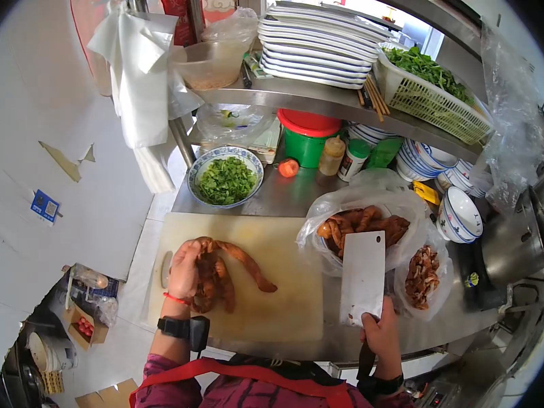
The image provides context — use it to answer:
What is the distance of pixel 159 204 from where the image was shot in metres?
1.417

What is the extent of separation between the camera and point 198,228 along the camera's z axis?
21.28 inches

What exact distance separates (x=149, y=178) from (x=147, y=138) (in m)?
0.141

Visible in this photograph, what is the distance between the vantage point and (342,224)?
44.7cm

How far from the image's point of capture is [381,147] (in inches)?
21.21

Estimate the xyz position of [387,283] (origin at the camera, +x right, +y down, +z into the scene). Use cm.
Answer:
(30.8, 20.5, 46.5)

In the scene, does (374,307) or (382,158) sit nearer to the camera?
(374,307)

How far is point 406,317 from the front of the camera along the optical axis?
0.412m

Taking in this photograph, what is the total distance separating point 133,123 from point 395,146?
69.2cm

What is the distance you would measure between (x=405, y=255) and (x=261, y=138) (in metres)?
0.534

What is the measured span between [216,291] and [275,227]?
22.3cm

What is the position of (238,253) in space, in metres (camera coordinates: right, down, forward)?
(-0.083, 0.122, 0.498)

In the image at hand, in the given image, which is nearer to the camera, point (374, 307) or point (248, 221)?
point (374, 307)

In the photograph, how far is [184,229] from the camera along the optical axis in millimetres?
533

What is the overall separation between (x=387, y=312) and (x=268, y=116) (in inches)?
24.20

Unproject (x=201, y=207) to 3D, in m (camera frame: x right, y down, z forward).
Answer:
(-0.212, 0.009, 0.609)

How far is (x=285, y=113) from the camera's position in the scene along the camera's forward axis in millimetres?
565

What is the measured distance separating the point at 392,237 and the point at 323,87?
0.364 meters

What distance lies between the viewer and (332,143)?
0.511 metres

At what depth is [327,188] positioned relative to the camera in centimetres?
66.0
